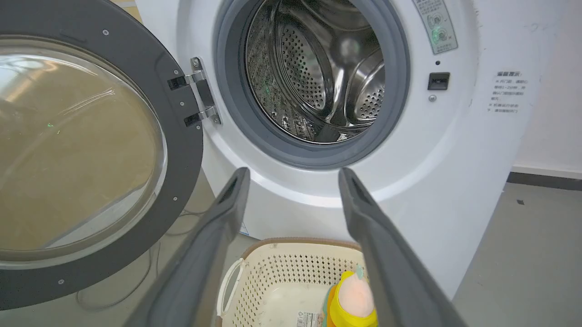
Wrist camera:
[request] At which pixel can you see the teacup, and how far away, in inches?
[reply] This photo doesn't show any teacup.
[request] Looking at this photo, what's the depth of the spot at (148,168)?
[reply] 16.0 inches.
